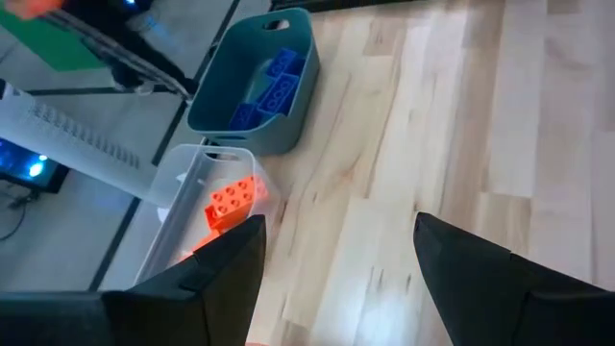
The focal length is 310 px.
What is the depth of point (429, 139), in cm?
36.0
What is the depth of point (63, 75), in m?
3.106
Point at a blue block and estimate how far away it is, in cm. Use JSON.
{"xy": [284, 58], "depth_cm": 45.9}
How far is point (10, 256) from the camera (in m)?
2.114
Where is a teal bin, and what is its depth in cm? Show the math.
Location: (235, 82)
Edges: (211, 62), (311, 91)
Size in the image = sqrt((311 - 211)**2 + (91 - 62)**2) = 104 px
Actual size ~ 15.9 cm
Depth = focal length * actual size / size in the image = 310 * 15.9 / 104 = 47.4 cm
